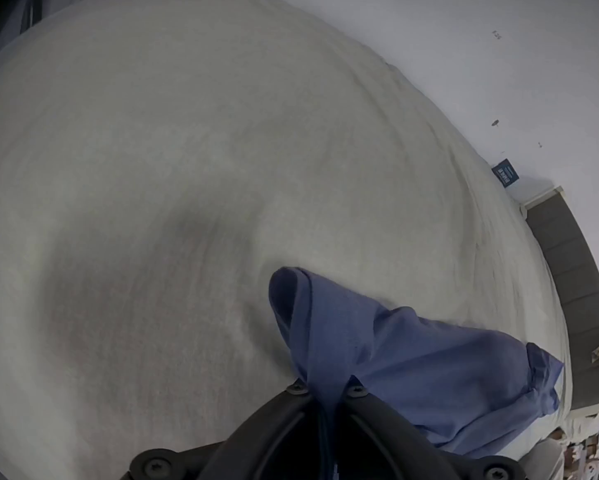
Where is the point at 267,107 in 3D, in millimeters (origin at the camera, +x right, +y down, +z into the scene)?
(-32, -119, 192)

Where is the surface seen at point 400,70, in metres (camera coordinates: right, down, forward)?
(0.379, -0.721, 0.760)

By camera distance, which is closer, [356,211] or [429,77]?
[356,211]

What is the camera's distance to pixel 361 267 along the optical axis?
15.8 centimetres

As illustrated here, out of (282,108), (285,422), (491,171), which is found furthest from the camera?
(491,171)

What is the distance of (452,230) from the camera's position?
0.260 metres

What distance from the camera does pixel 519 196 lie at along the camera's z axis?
97.0cm

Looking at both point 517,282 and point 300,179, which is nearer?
point 300,179

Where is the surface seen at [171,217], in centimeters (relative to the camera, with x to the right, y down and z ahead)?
(-6.9, -1.4, 11.6)

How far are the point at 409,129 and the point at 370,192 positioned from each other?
0.790 ft

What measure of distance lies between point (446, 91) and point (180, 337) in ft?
3.844

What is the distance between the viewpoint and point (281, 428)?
57mm

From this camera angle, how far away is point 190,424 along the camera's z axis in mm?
77

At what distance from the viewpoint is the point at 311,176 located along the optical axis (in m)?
0.176

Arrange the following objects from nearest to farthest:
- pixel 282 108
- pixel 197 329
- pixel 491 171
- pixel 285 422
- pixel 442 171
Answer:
pixel 285 422 → pixel 197 329 → pixel 282 108 → pixel 442 171 → pixel 491 171

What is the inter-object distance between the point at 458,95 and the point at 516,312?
936mm

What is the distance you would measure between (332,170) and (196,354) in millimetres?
164

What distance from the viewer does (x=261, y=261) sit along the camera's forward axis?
129mm

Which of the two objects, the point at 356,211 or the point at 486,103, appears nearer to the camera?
the point at 356,211

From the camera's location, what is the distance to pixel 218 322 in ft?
0.345

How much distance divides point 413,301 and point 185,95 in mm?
250

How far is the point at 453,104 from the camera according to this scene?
0.788 m

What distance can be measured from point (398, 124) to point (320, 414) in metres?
0.391
